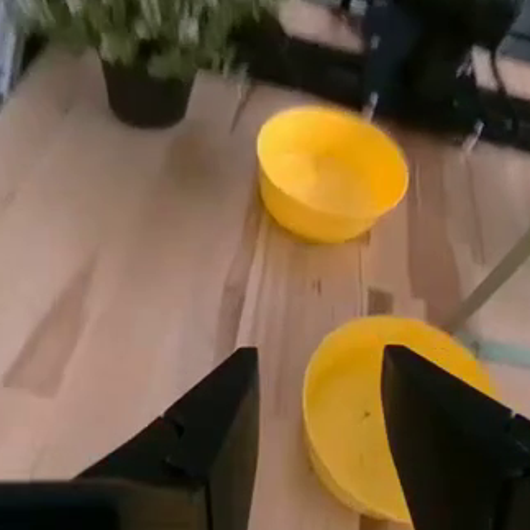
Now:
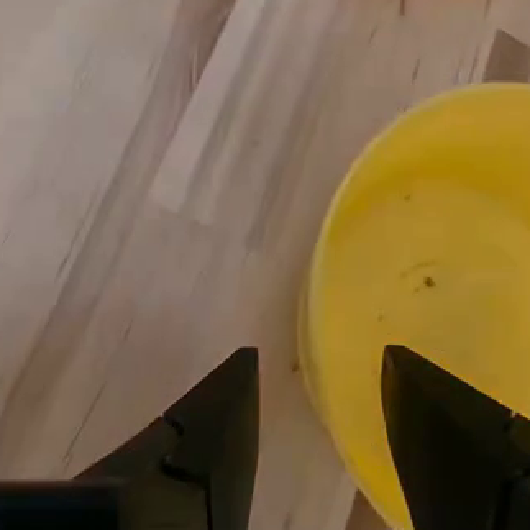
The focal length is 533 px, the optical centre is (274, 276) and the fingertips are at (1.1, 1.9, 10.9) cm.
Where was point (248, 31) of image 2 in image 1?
[251, 314]
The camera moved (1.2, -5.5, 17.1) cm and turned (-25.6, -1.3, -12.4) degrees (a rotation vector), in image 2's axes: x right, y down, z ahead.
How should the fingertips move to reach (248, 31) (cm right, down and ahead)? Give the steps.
In image 1: (251, 314)
Lens distortion: small, but there's too little parallax to triangulate reliably
Estimated depth ≈ 16.8 cm
Right of the camera = (x - centre x) × depth / focal length = (248 - 274) × 16.8 / 533 = -0.8 cm
Down from the camera = (y - centre y) × depth / focal length = (31 - 276) × 16.8 / 533 = -7.7 cm
Offset = (right, down, depth) - fingertips = (-0.8, -7.7, 16.8) - (1.1, 1.9, 10.9) = (-1.9, -9.6, 5.9) cm
Between the fingers? no
